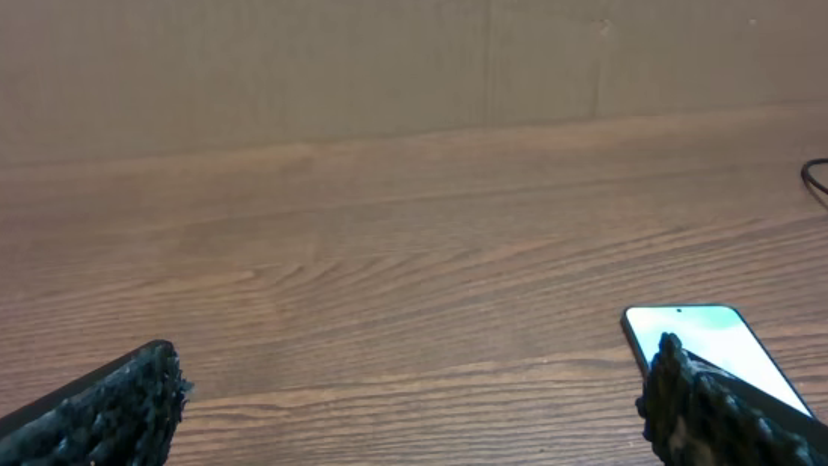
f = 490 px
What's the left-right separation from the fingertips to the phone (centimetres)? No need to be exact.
right 18
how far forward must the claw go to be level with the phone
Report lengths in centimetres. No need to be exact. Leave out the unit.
17
